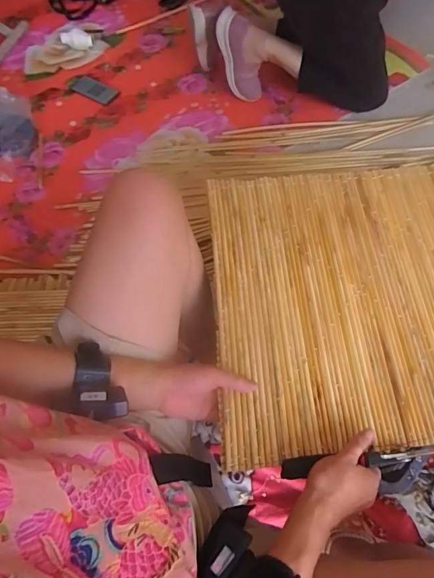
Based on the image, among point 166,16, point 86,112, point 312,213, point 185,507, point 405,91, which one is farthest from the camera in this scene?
point 166,16

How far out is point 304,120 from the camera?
1.236 m

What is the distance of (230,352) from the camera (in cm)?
54.0

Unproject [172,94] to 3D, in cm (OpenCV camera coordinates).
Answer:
(-12.2, -62.1, 139.3)

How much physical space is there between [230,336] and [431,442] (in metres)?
0.299

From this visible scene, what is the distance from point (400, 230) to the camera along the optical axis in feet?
2.027

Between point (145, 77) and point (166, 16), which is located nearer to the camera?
point (145, 77)

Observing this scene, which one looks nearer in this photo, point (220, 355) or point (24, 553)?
point (24, 553)

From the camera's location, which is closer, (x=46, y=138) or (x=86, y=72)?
(x=46, y=138)

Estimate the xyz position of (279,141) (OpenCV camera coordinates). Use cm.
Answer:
(20.0, -42.9, 120.7)

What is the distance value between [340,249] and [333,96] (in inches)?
32.57

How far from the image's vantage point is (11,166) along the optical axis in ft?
4.264

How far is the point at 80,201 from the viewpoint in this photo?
47.85 inches

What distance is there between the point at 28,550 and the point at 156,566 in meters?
0.107

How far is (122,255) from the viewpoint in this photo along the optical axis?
51.9 cm

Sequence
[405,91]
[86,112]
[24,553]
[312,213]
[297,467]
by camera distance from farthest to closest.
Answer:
[86,112] → [405,91] → [312,213] → [297,467] → [24,553]

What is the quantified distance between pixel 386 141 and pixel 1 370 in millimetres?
1153

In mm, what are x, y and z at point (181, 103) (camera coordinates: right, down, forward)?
(-95, -583, 1364)

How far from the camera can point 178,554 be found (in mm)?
312

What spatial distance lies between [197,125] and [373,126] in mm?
537

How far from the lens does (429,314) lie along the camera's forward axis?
536mm

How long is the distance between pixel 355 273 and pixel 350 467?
0.964ft

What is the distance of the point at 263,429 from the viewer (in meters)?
0.477
